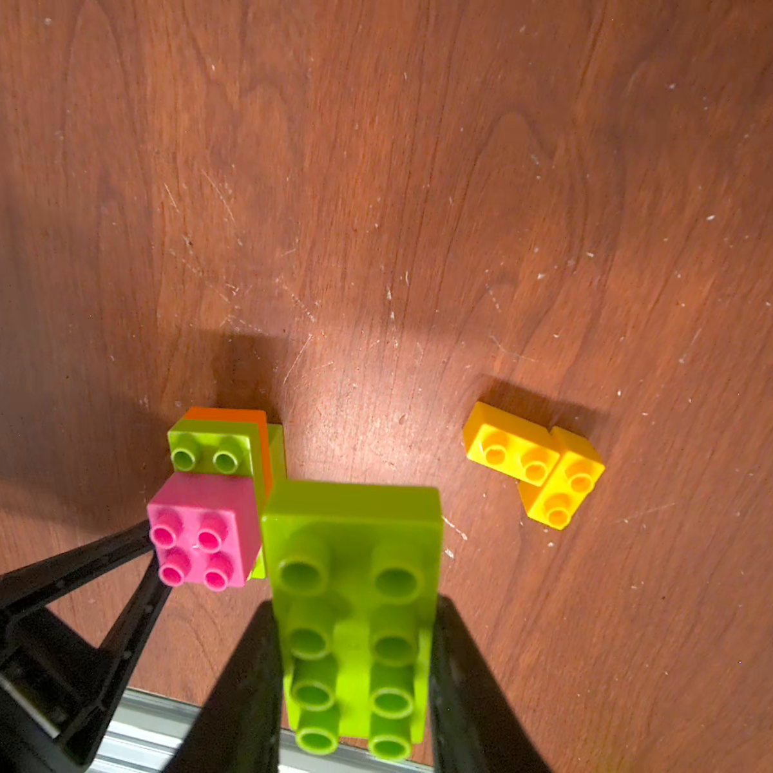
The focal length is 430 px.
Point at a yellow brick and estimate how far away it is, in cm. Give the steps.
Position in the image: (551, 503)
Edge pixels: (535, 519), (585, 439)
Span in the image = sqrt((585 - 535)^2 + (519 - 439)^2) = 94 px
True span ≈ 3.6 cm
Depth = focal length * true span / span in the image = 430 * 3.6 / 94 = 16.5 cm
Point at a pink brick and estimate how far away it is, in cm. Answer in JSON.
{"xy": [203, 508], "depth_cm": 15.0}
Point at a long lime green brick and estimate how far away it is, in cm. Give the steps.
Position in the image: (353, 540)
Edge pixels: (276, 616), (431, 625)
Span in the image = sqrt((431 - 276)^2 + (625 - 616)^2) = 155 px
True span ≈ 2.9 cm
Depth = focal length * true span / span in the image = 430 * 2.9 / 155 = 8.0 cm
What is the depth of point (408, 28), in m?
0.14
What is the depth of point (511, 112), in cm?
14.3
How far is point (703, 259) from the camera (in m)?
0.15
